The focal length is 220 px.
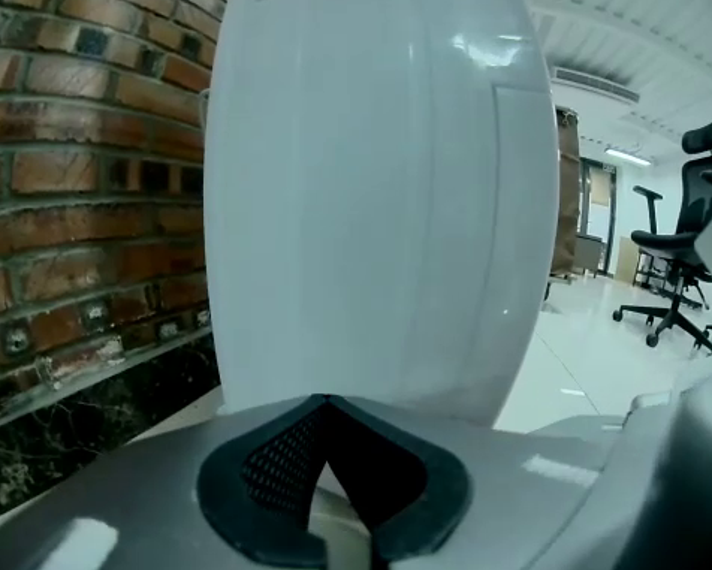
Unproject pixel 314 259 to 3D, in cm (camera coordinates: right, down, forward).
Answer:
(-2.9, -1.8, 15.6)

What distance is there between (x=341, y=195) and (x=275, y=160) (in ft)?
0.200

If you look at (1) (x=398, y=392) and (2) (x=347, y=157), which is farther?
(1) (x=398, y=392)

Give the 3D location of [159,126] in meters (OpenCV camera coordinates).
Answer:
(-0.273, -0.234, 0.211)

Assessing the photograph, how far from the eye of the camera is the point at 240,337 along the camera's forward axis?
0.200 meters

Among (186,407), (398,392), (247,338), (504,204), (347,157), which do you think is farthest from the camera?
(186,407)

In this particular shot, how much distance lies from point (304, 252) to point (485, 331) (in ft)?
0.423

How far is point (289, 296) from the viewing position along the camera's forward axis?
170mm

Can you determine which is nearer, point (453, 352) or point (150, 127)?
point (453, 352)

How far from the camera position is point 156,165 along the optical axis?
8.84 inches

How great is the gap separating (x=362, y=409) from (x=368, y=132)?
151 mm

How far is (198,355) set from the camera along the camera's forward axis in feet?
1.066

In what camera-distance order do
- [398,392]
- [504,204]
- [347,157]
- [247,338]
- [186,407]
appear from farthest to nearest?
[186,407]
[247,338]
[398,392]
[347,157]
[504,204]

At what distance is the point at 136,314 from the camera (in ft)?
0.758

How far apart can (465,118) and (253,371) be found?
10.41 inches

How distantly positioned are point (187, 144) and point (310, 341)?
36.4 centimetres

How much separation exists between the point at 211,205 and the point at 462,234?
20.4 centimetres

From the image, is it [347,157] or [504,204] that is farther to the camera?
[347,157]

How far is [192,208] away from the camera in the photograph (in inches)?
11.72

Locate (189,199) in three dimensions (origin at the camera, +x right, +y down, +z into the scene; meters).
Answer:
(-0.262, -0.140, 0.290)

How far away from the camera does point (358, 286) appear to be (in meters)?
0.150

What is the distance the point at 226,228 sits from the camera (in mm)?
176

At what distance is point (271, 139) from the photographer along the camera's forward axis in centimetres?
14.6
